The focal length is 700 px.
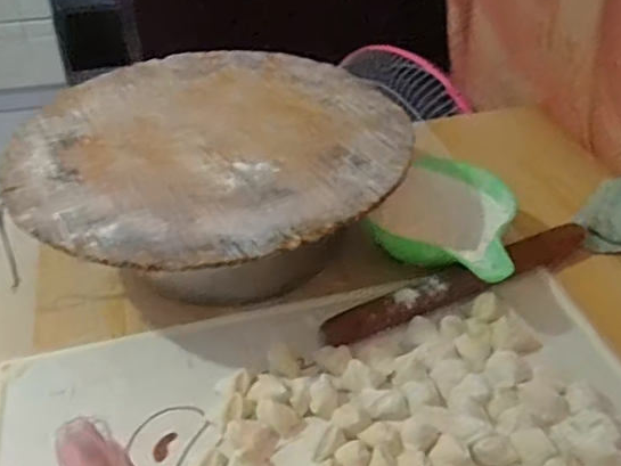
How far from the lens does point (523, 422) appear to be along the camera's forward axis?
0.533 metres

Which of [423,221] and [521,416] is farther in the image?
[423,221]

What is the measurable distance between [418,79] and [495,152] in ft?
0.897

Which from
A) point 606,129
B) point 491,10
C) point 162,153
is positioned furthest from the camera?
point 491,10

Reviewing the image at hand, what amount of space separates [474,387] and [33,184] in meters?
0.394

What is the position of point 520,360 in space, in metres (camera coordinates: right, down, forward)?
(0.166, 0.101, 0.558)

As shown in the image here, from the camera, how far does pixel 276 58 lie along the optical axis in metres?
0.779

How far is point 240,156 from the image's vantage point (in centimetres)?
61.2

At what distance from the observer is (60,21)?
2.043 metres

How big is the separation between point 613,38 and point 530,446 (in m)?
0.472

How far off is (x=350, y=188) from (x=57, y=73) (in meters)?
1.707

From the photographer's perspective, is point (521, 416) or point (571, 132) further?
point (571, 132)

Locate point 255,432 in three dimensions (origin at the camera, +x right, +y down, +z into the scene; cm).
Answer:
(-4.1, 14.9, 52.3)

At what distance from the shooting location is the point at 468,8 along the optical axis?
1042 millimetres

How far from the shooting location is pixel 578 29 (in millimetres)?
814

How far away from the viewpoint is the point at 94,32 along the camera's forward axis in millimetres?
2052

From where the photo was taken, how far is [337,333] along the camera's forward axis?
23.27 inches

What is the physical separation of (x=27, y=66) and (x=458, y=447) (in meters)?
1.871

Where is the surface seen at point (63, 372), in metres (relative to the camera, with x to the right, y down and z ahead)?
(-0.209, 0.117, 0.588)

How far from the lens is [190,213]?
0.546 metres

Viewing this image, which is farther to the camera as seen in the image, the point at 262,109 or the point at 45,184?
the point at 262,109

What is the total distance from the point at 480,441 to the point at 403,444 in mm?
55

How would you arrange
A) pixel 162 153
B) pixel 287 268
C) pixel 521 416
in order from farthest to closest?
pixel 287 268, pixel 162 153, pixel 521 416
